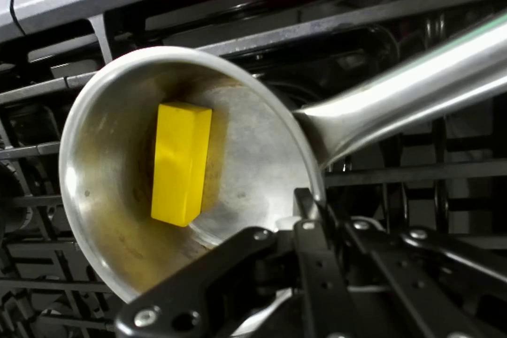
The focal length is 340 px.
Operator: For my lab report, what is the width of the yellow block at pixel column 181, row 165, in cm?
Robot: 3.4 cm
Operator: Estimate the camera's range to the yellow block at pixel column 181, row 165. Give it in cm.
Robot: 22.1 cm
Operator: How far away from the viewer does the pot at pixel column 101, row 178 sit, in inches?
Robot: 8.7 in
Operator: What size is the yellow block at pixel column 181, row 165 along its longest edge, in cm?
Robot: 8.3 cm
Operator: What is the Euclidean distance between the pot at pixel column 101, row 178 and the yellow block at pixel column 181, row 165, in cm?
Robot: 5.2 cm
